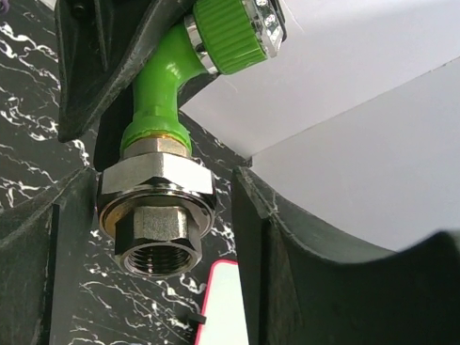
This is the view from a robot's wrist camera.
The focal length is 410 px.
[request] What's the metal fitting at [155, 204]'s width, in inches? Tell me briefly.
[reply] About 1.5 inches across.
